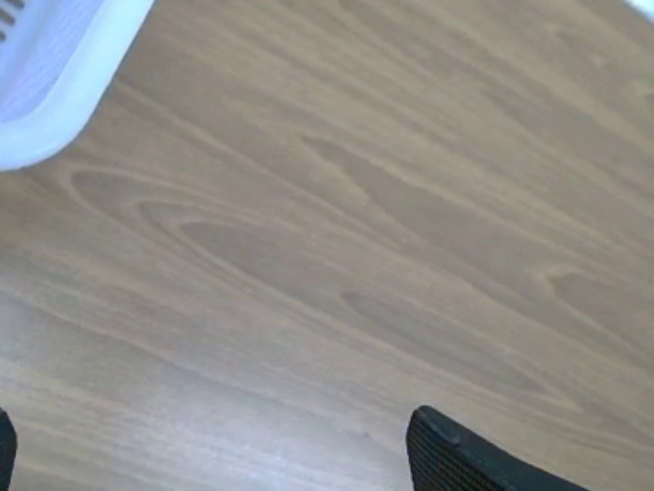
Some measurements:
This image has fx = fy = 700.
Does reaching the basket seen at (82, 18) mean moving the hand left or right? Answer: Left.
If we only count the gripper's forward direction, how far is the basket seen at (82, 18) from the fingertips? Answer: ~16.2 centimetres.
